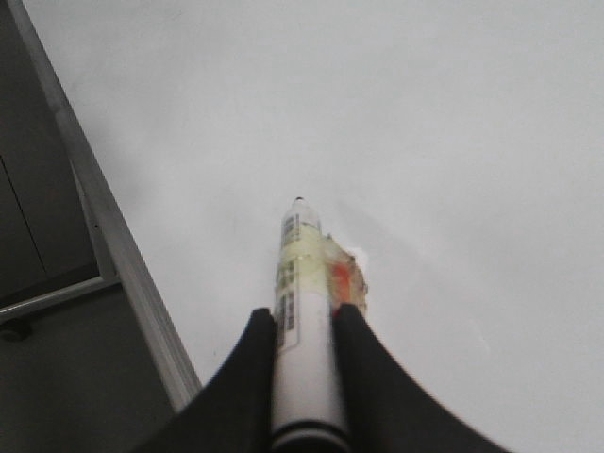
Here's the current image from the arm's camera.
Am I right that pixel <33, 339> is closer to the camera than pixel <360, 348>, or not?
no
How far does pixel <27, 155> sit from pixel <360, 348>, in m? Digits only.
1.041
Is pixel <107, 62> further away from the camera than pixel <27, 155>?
no
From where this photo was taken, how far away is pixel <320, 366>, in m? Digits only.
0.083
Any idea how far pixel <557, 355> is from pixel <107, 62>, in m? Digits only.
0.414
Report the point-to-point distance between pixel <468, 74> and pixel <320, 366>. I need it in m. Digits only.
0.188
